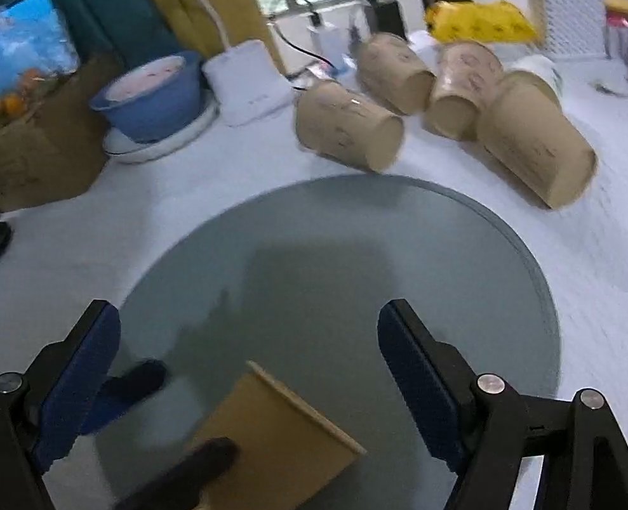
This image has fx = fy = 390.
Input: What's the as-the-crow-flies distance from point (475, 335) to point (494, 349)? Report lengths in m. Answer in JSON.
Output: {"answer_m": 0.015}
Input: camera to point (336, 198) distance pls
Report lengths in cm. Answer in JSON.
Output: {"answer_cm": 32.5}
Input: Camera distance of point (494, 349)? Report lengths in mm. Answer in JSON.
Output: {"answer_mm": 198}
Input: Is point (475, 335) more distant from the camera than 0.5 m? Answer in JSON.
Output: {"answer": false}
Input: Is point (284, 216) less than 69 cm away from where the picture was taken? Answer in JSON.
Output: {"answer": true}
